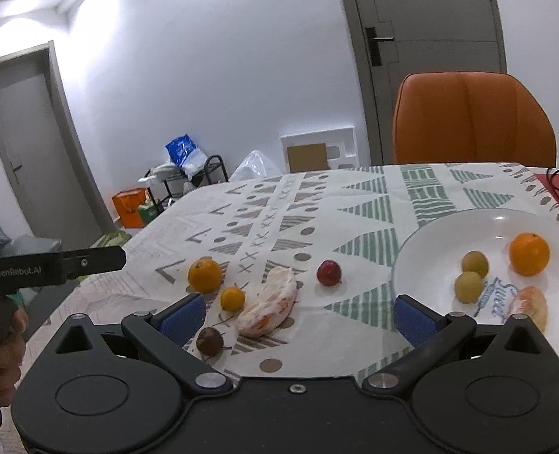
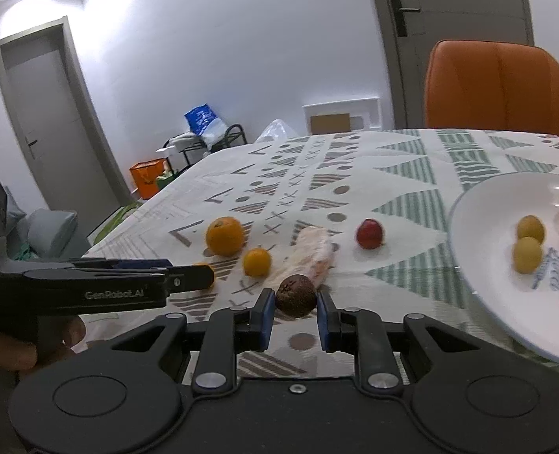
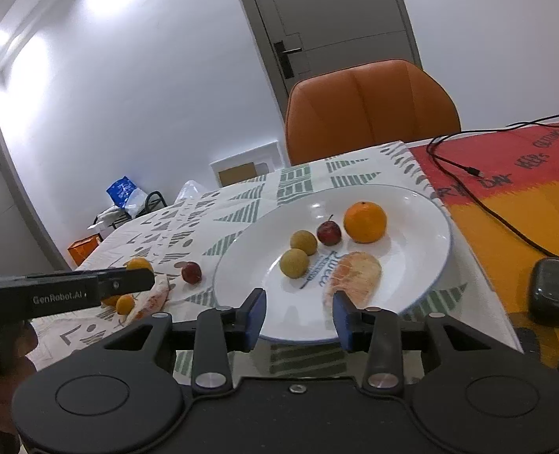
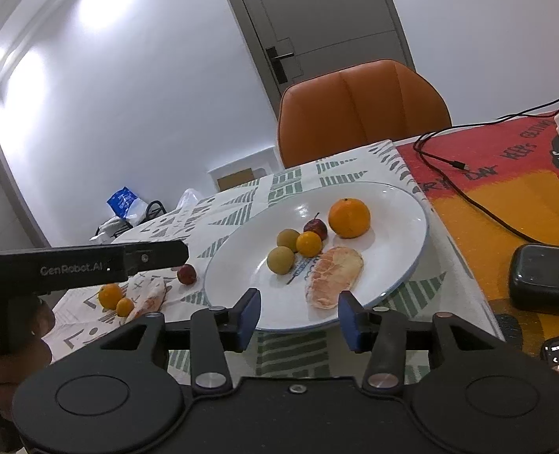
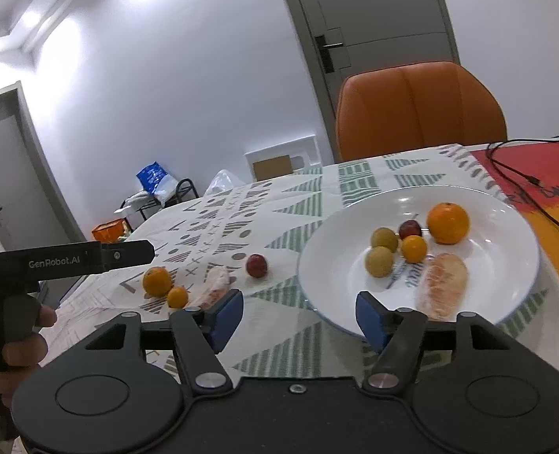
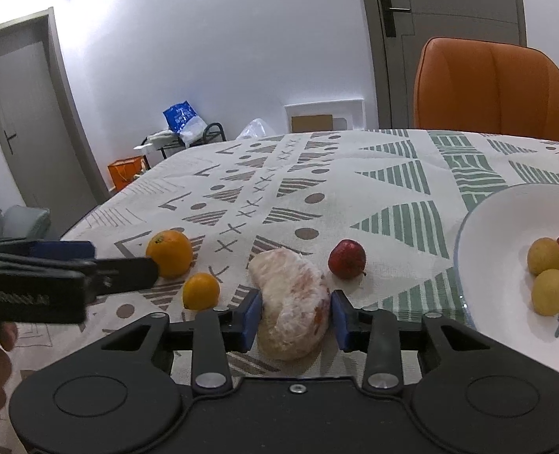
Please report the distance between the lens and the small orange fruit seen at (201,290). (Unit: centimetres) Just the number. 18.2
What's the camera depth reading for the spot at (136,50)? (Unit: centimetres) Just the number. 166.9
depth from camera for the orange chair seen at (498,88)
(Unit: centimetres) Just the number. 48.7
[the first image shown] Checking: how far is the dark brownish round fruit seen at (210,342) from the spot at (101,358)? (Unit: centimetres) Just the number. 18.5
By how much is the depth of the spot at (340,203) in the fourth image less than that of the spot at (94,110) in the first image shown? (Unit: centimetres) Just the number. 181.7
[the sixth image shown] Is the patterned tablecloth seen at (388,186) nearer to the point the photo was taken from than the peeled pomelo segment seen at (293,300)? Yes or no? no
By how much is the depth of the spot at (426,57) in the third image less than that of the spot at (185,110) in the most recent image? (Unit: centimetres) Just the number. 50.0
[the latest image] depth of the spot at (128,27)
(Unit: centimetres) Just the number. 156.4
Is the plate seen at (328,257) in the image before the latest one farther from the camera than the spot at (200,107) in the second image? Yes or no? no
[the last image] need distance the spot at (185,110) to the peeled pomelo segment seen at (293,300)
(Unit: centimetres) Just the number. 192.3
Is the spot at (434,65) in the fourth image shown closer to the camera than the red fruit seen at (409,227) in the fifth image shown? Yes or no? no
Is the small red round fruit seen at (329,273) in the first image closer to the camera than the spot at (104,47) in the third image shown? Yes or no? yes
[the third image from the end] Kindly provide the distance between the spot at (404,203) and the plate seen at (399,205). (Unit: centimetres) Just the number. 0.6
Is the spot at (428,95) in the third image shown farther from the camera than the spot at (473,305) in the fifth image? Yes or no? yes
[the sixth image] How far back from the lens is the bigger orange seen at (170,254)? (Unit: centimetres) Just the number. 21.2
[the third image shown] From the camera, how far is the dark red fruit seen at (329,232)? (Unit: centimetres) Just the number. 28.5
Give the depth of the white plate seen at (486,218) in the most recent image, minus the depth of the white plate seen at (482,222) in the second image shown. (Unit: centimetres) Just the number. -4.1
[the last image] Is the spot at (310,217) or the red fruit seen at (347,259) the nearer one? red fruit seen at (347,259)
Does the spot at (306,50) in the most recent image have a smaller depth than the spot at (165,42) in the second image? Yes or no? yes
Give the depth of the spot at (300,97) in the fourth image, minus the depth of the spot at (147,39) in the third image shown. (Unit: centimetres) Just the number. -70.7
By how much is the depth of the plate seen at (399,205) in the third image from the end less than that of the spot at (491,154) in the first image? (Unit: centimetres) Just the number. 35.9
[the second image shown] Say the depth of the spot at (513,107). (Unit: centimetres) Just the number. 51.4
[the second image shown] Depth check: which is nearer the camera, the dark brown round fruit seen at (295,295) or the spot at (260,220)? dark brown round fruit seen at (295,295)
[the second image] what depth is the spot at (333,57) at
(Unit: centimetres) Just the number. 143.6
